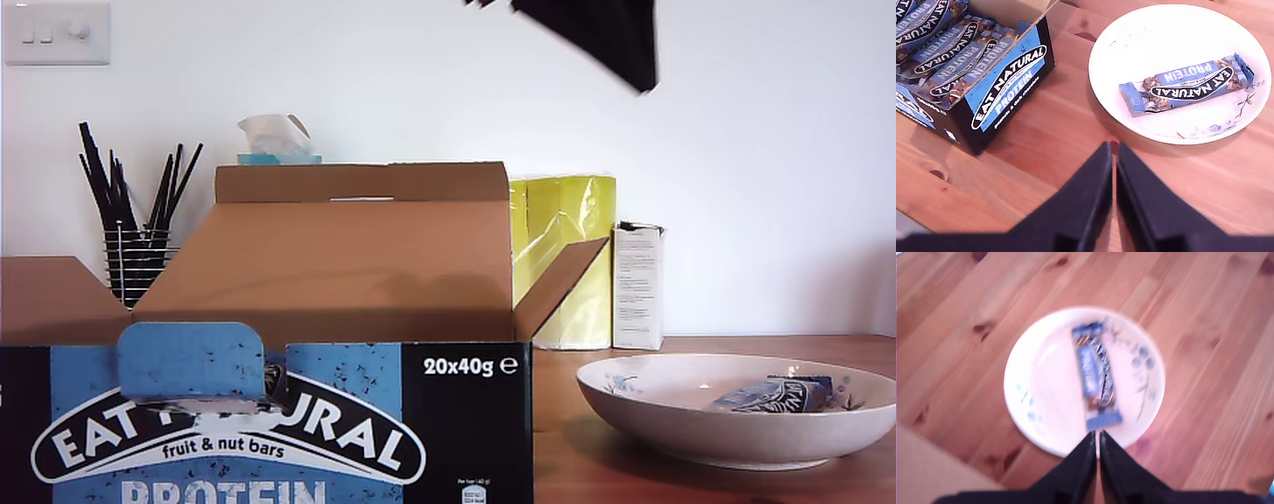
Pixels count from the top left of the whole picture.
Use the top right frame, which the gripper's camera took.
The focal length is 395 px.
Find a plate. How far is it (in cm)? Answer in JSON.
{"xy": [1123, 39], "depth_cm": 48.1}
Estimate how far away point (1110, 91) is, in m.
0.443
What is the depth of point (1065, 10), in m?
0.547
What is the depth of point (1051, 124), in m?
0.433
